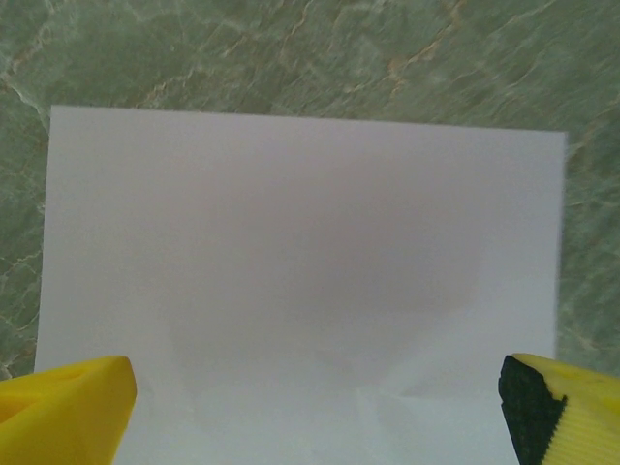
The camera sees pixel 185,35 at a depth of 14 cm.
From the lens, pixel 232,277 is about 14 cm away.
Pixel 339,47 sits 14 cm from the camera.
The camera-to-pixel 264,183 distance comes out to 14 cm.
